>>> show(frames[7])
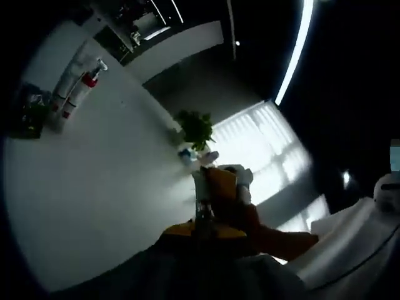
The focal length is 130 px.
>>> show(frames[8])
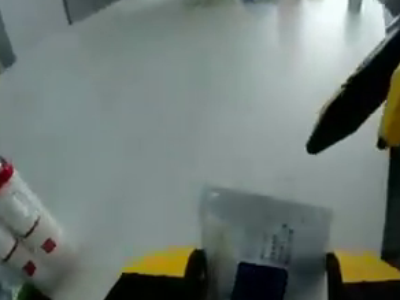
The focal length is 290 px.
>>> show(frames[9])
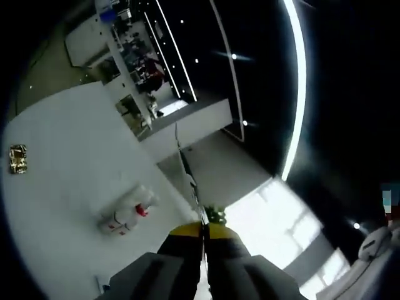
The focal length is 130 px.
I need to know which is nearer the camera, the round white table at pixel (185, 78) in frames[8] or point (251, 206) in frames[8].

Point (251, 206) in frames[8]

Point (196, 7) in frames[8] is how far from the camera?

0.91 m

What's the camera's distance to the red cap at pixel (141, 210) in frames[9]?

0.29 m

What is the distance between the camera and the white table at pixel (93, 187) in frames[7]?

0.21 m

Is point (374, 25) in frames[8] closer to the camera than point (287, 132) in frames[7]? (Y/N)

Y

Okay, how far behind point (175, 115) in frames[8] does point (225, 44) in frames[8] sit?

0.16 m

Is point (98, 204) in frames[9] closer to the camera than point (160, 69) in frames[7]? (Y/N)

Y

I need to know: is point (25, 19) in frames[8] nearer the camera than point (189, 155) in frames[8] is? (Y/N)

N

